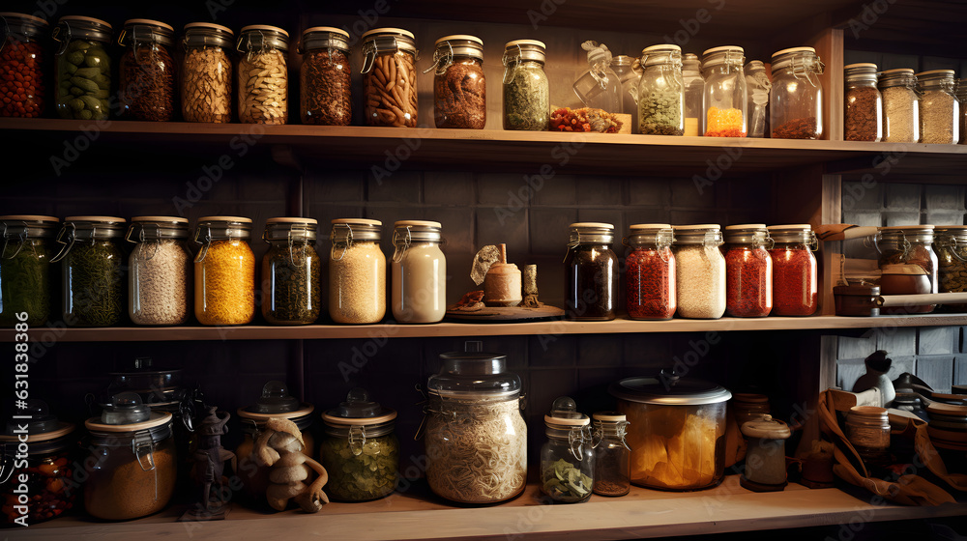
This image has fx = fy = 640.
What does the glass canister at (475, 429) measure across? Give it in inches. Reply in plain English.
6.8 inches wide.
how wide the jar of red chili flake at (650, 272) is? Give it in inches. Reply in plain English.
Around 3.3 inches across.
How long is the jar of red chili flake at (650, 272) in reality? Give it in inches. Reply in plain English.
Around 6.5 inches, longest side.
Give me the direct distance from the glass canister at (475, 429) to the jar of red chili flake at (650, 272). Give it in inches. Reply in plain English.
roughly 15.6 inches
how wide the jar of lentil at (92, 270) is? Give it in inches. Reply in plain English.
It's about 4.5 inches across.
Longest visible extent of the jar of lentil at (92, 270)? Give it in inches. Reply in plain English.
It's 6.8 inches long.
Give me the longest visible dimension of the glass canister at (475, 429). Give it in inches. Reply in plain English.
I'd say 9.9 inches.
